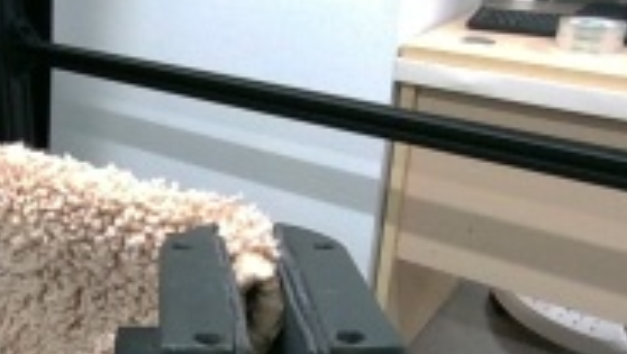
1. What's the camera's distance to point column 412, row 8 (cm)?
The depth is 133.1cm.
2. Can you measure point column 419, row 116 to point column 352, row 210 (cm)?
It comes to 46.9cm.
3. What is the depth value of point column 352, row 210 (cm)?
It's about 147.0cm away.
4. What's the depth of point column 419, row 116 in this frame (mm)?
Depth: 1028mm.
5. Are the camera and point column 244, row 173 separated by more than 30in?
Yes.
